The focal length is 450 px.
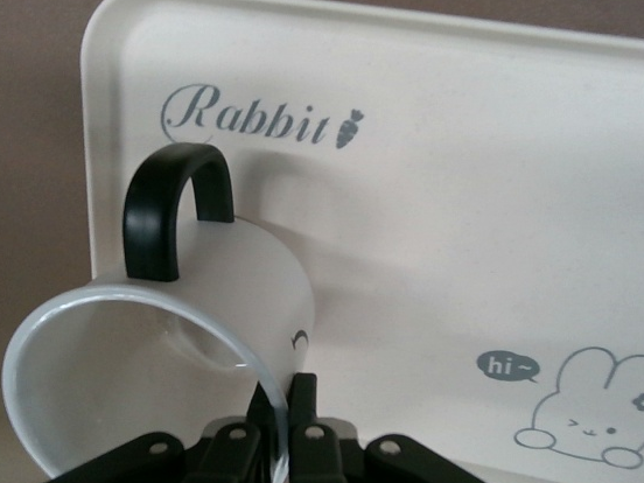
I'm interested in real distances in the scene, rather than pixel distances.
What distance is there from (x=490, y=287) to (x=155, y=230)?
14.3cm

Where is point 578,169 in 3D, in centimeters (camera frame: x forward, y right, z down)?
(17.8, 10.0, -2.8)

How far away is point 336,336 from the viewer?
0.220 metres

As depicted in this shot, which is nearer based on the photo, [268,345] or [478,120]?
[268,345]

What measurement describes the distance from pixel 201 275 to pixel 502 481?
0.644 feet

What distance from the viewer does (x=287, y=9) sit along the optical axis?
0.573ft

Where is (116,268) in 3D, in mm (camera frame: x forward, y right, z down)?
(144, -67, 9)

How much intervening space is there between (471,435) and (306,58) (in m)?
0.195

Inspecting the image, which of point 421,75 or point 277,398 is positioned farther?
point 421,75

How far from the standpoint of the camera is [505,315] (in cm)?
20.2

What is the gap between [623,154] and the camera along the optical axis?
0.569 feet

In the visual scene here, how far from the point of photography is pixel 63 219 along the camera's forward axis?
224 mm

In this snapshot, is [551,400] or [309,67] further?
[551,400]

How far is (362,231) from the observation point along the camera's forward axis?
0.200 m

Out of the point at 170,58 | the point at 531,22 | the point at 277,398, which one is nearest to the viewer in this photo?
the point at 277,398

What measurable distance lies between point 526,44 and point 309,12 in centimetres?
8.2

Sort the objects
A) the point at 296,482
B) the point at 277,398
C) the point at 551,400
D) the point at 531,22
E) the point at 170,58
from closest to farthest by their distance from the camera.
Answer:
the point at 296,482, the point at 277,398, the point at 531,22, the point at 170,58, the point at 551,400

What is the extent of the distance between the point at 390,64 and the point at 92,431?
0.180 meters

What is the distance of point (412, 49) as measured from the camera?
17.2 centimetres

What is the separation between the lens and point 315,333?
221 millimetres

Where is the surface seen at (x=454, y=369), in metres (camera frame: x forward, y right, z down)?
(0.216, 0.063, 0.061)

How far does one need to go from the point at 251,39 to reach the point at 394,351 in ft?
0.501

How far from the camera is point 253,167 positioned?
0.648 ft
